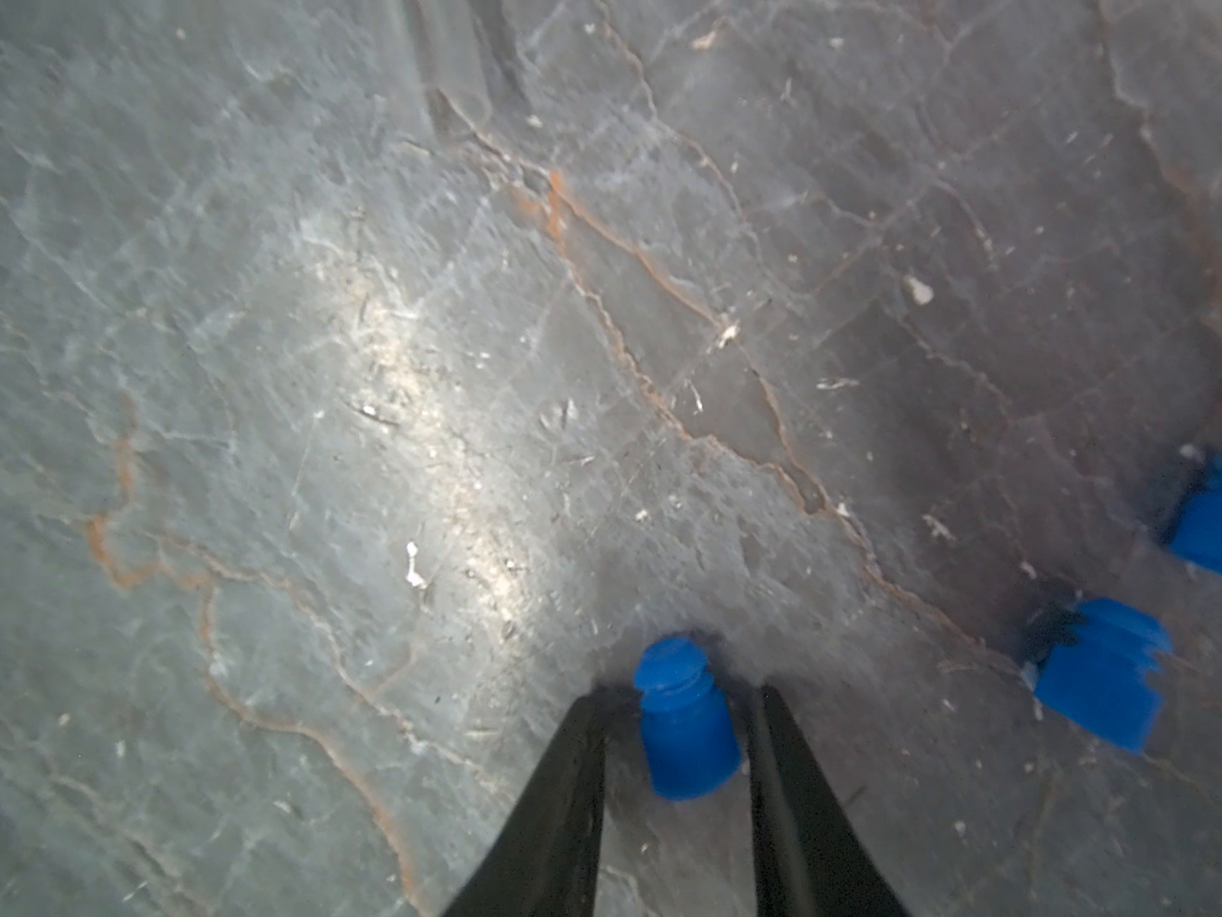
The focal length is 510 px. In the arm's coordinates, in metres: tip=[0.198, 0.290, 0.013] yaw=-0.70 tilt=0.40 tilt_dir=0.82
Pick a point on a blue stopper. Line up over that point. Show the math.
Blue stopper: pixel (685, 730)
Going straight down, the gripper lands at: (673, 737)
Error right in the picture ≈ 0.002 m
Error up in the picture ≈ 0.004 m
Picture right, in the arm's axes = (cos(yaw), sin(yaw)) = (cos(-0.70), sin(-0.70)) = (0.765, -0.644)
Picture up, in the arm's axes = (-sin(yaw), cos(yaw)) = (0.644, 0.765)
Move = error right × picture right + error up × picture up = 0.002 × (0.765, -0.644) + 0.004 × (0.644, 0.765) = (0.004, 0.002) m
Goal = tip + move = (0.198, 0.290) + (0.004, 0.002) = (0.202, 0.292) m
Distance to move = √(0.004² + 0.002²) = 0.004 m
Already lined up (within 0.02 m)? 0.004 < 0.02, so yes
